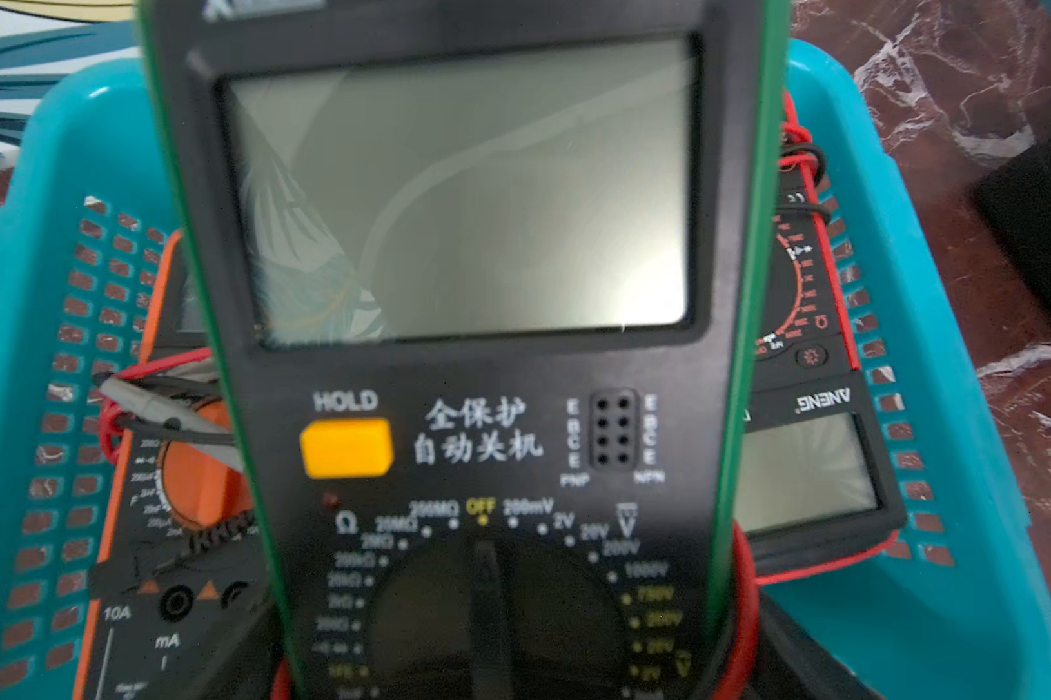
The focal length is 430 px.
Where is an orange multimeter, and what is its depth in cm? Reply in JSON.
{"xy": [179, 561], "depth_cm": 14.2}
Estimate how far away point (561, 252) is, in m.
0.061
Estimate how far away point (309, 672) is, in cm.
6.3
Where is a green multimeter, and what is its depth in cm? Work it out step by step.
Pixel: (471, 134)
Opposite edges: (208, 326), (755, 326)
Size in pixels = 755 − 208 = 547 px
Physical size ≈ 7.8 cm
Depth = focal length × physical size ÷ size in pixels = 430 × 7.8 ÷ 547 = 6.1 cm
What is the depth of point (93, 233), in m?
0.180
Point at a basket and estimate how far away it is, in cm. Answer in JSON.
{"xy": [940, 620], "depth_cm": 15.8}
